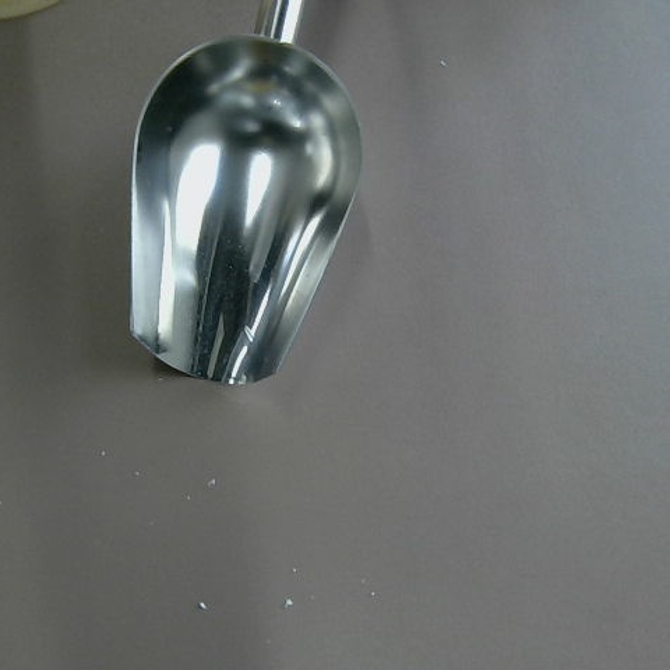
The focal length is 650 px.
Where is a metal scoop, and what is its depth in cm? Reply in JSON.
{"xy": [247, 145], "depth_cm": 28.2}
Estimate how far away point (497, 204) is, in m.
0.30
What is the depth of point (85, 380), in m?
0.31
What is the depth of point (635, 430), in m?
0.29
